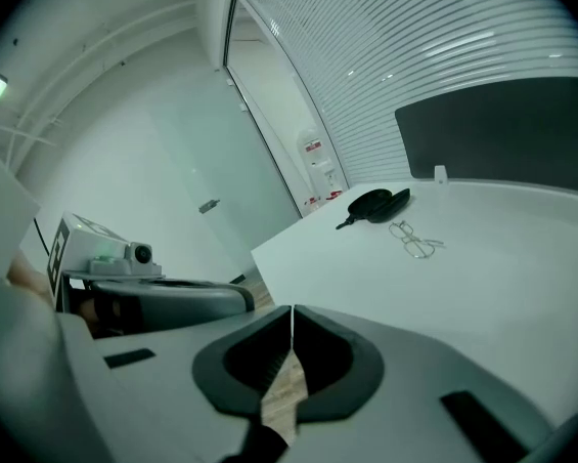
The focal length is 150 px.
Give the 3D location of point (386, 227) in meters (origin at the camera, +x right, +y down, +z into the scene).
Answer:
(0.218, -0.008, 0.311)

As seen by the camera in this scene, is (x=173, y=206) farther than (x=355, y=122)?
Yes

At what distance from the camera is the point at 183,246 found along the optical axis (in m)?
1.326

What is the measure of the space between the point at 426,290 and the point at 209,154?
1644 millimetres

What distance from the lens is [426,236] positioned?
0.756 feet

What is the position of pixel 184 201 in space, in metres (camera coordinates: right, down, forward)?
(-0.965, -0.279, 1.267)

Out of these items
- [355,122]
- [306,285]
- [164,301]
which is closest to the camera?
[164,301]

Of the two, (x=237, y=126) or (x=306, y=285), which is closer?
(x=306, y=285)

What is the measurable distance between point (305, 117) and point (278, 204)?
3.967 ft

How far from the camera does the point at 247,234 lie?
1516 mm

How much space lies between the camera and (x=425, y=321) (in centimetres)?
13.0

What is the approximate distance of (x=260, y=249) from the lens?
21.62 inches

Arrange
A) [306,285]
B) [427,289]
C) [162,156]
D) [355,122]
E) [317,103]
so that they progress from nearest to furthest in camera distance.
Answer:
1. [427,289]
2. [306,285]
3. [355,122]
4. [317,103]
5. [162,156]

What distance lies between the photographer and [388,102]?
1.175 ft

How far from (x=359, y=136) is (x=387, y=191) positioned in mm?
294

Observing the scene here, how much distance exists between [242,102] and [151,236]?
1.562 metres

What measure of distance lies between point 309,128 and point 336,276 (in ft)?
6.177

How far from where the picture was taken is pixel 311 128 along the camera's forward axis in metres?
1.616

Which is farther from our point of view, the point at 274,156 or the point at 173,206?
the point at 274,156

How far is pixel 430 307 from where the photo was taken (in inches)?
5.45

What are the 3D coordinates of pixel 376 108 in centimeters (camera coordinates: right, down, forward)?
(30.0, -42.7, 40.2)

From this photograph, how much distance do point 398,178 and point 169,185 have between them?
1681mm

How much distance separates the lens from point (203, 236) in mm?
1377
